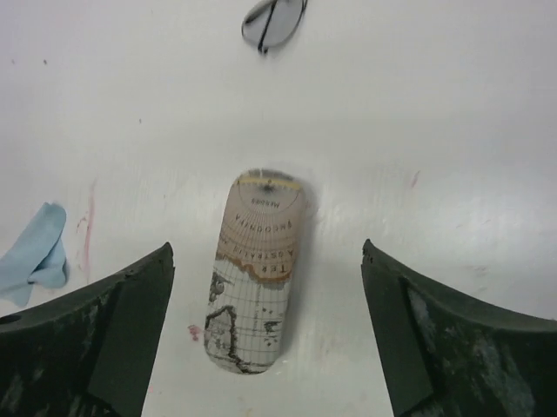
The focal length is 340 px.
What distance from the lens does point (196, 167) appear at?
317mm

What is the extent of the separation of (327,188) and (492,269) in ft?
0.421

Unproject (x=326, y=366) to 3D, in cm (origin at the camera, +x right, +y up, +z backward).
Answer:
(3.6, -12.1, -26.4)

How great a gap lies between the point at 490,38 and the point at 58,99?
430 mm

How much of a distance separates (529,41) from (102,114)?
38.4cm

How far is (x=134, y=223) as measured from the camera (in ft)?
1.106

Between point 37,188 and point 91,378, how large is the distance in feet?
1.275

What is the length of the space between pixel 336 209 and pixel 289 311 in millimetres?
91

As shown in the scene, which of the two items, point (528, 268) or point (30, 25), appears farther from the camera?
point (30, 25)

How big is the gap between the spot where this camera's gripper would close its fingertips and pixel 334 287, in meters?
0.133

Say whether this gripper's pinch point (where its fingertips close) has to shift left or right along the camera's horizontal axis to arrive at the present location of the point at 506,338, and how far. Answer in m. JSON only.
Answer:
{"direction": "right", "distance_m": 0.043}

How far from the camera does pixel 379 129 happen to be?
262mm

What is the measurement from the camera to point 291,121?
28.7cm

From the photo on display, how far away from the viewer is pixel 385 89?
0.861 feet

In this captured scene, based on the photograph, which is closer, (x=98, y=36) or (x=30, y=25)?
(x=98, y=36)

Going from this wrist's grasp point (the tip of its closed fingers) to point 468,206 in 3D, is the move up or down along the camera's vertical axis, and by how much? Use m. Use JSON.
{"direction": "up", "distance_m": 0.022}

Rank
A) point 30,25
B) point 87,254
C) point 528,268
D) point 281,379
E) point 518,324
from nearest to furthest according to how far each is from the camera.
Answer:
1. point 518,324
2. point 528,268
3. point 281,379
4. point 87,254
5. point 30,25

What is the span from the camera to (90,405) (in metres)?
0.084

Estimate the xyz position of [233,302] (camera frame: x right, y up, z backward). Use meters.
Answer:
(-0.035, -0.068, -0.253)

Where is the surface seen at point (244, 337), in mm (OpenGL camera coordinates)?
(-27, -94, -252)

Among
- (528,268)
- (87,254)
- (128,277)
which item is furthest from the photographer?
(87,254)

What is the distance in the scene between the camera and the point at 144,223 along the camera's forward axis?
1.093 ft

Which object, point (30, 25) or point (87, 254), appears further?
point (30, 25)

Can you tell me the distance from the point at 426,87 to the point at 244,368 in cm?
25.1

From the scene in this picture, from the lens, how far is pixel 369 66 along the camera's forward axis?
10.55 inches

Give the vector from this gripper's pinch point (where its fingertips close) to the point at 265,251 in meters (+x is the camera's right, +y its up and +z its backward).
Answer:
(-0.005, -0.010, -0.099)

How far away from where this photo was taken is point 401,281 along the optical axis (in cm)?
10.2
